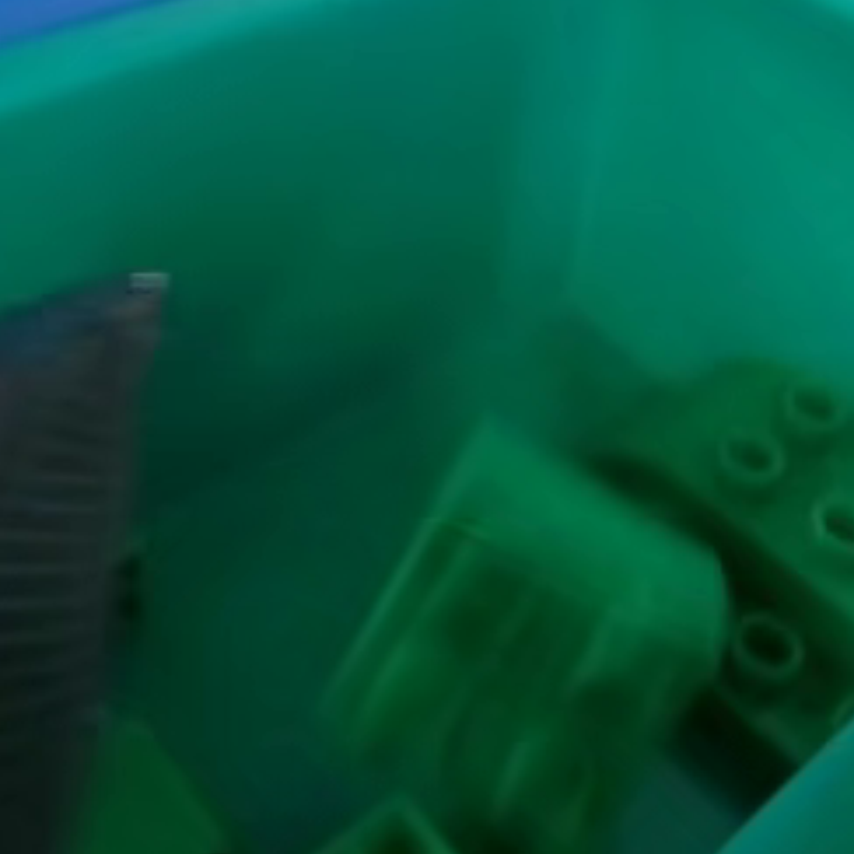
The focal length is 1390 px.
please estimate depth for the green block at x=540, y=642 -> ~16.1 cm.
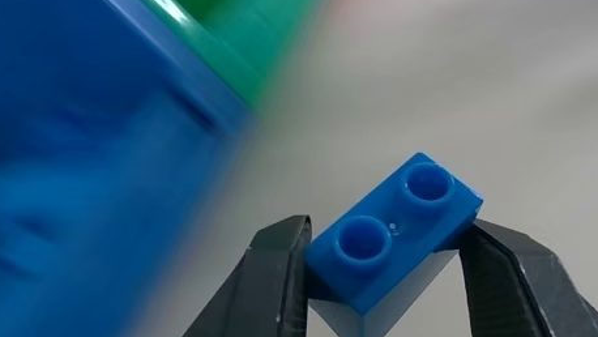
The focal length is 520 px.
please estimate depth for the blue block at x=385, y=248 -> ~8.9 cm.
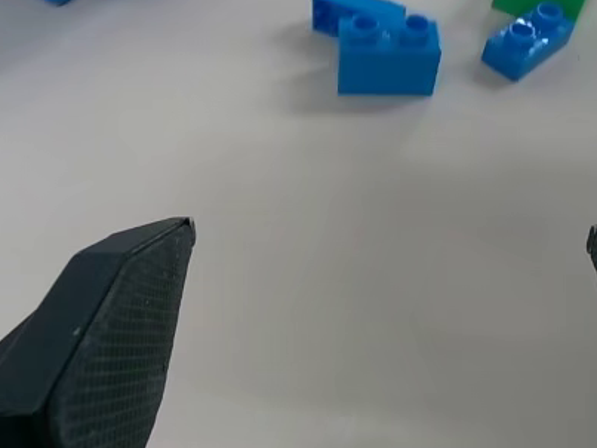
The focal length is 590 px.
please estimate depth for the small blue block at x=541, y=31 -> ~19.8 cm.
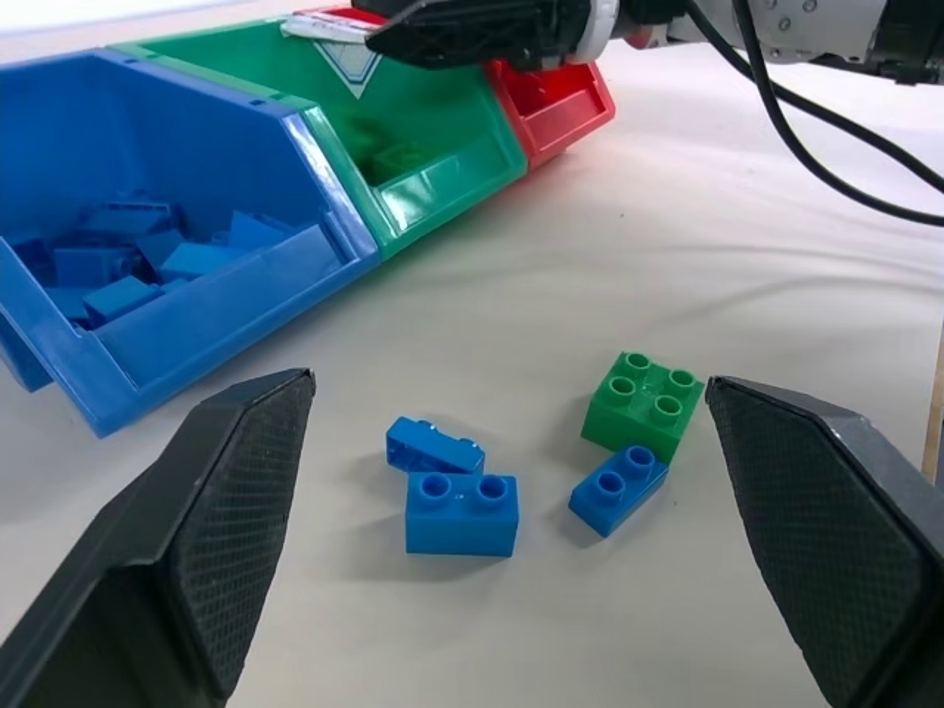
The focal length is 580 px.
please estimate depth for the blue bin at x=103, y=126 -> ~26.4 cm.
